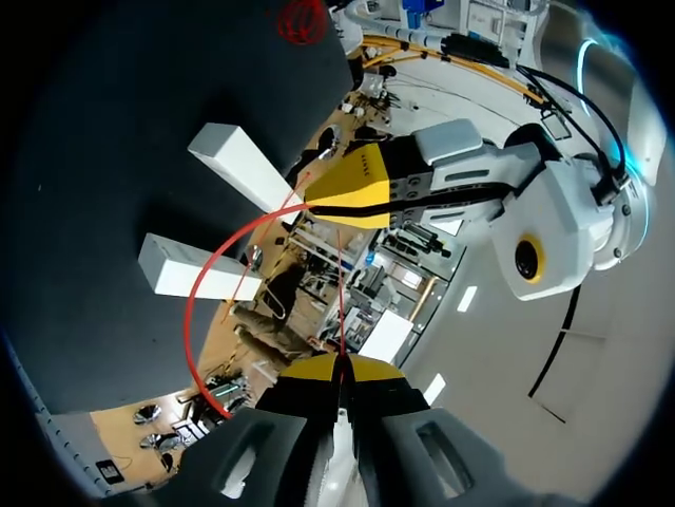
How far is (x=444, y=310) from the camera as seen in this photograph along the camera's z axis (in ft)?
17.55

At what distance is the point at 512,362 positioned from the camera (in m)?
1.59

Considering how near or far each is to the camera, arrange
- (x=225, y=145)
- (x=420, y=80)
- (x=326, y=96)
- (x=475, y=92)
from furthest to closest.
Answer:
(x=420, y=80) > (x=475, y=92) > (x=326, y=96) > (x=225, y=145)

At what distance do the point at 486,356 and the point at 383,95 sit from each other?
135.87 inches

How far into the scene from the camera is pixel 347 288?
1991 millimetres

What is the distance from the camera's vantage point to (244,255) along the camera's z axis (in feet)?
5.45

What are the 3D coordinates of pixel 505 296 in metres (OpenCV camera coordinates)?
(2.352, 0.545, 2.560)

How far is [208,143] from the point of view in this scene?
0.27m

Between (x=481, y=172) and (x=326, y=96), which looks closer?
(x=481, y=172)

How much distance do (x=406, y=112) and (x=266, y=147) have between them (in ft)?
9.12

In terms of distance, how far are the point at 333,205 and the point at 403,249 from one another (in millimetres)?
5368

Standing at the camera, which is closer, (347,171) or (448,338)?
(347,171)

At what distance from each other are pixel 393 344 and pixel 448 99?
2.77 m

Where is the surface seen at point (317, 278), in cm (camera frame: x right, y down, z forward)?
(-35.4, 27.6, 310.5)

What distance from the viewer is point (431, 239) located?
3.86 m

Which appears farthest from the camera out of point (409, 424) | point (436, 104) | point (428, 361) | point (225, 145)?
point (428, 361)

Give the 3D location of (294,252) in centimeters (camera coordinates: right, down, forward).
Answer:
(-53.1, -6.2, 240.6)

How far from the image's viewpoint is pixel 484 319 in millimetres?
2872

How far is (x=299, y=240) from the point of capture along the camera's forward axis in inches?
91.34

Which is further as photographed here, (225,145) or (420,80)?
(420,80)

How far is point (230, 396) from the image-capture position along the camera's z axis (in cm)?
197.0

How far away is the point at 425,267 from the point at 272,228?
4.91m

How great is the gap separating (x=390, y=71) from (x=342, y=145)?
951 millimetres
